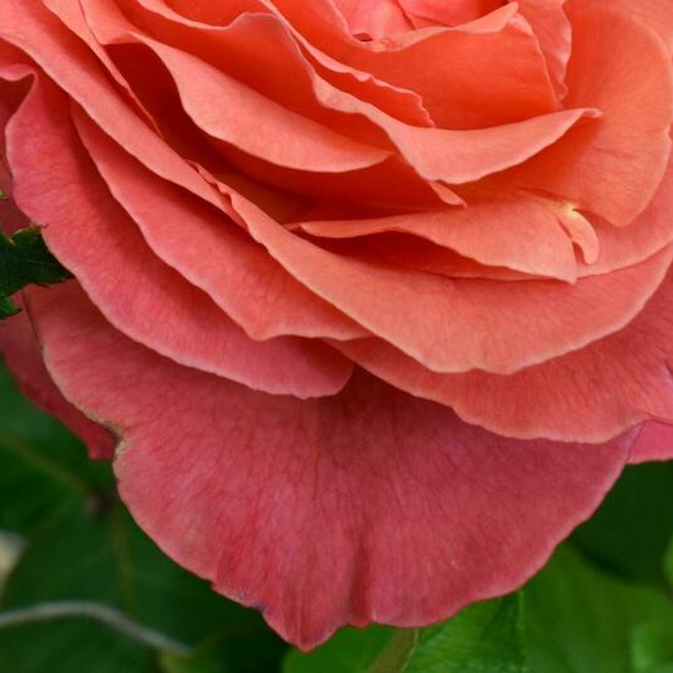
Checking: how far is the point at (232, 233) from the outer rose petal at (320, 485) (centimeters)? Digits only.
2.6
Tell me how far into the scene the point at (362, 493) sits, measured from the camera. Use centimeters. Digits only.
18.9
Estimate the camera's range to the outer rose petal at (320, 485). Use centimeters. Digits only.
18.9
